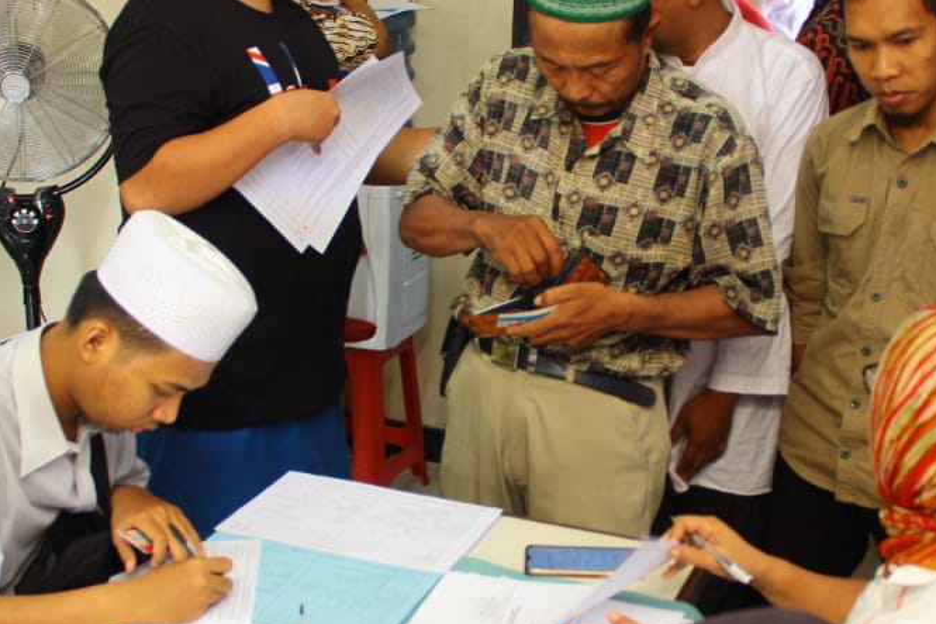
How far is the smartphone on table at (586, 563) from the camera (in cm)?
174.1
